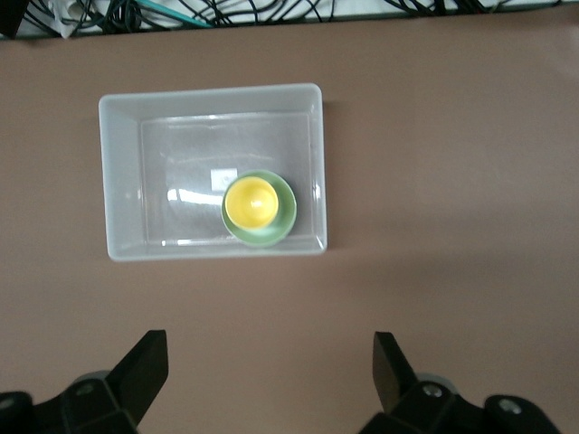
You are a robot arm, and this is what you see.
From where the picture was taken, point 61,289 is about 0.613 m away.
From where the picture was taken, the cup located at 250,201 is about 0.522 m away.
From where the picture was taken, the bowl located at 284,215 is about 0.548 m away.
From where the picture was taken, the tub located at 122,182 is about 0.549 m away.
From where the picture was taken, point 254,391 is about 0.611 m away.
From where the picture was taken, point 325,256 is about 0.600 m away.
